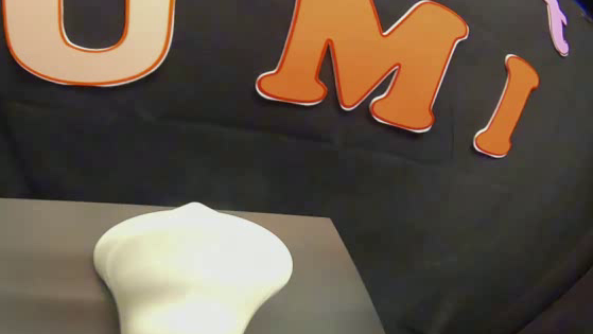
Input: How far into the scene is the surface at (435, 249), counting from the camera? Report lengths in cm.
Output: 86.1
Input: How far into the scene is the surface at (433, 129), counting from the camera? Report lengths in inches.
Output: 28.1
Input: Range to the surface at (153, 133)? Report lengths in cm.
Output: 58.9
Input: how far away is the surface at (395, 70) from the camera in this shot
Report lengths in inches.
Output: 24.5
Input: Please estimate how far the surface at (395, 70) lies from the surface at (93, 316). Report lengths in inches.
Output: 25.2
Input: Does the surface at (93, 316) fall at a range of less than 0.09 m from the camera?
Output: no
